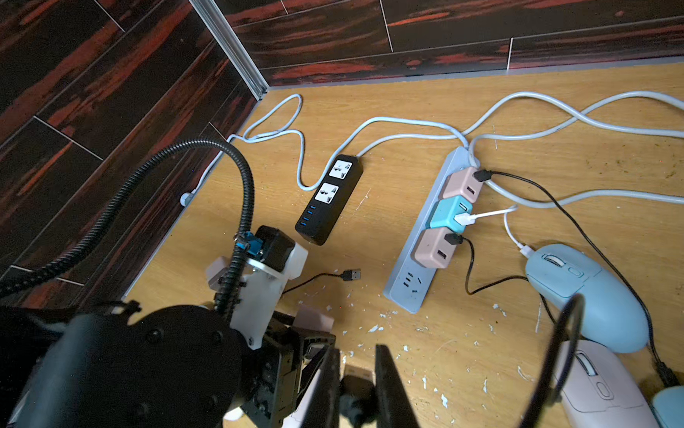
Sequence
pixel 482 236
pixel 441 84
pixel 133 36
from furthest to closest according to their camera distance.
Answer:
1. pixel 133 36
2. pixel 441 84
3. pixel 482 236

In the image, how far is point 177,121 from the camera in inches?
25.80

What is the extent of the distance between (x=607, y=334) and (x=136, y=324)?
36.3 centimetres

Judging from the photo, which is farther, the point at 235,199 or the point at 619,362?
the point at 235,199

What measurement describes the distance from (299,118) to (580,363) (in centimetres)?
62.6

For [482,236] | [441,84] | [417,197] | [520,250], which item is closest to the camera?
[520,250]

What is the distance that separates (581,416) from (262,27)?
831 mm

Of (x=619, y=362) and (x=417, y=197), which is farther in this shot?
(x=417, y=197)

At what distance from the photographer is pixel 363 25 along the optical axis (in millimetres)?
525

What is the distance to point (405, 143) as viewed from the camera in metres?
0.466

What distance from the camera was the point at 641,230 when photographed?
273 millimetres

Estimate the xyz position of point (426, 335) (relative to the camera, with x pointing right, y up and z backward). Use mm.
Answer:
(103, -139, -306)

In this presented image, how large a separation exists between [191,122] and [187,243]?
31.4 centimetres

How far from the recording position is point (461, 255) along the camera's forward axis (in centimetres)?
33.4

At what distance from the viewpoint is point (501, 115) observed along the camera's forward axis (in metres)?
0.415

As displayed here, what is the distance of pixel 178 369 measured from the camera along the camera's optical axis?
11.1 centimetres

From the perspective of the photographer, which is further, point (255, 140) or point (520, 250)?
point (255, 140)

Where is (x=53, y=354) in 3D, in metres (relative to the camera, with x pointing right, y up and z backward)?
(-0.109, -0.049, -0.099)

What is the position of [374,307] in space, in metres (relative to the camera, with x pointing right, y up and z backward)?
(0.045, -0.119, -0.347)

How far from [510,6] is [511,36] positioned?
0.047 meters

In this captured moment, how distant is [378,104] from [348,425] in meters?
0.556

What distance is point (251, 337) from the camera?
181mm

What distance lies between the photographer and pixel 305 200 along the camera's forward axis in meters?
0.492
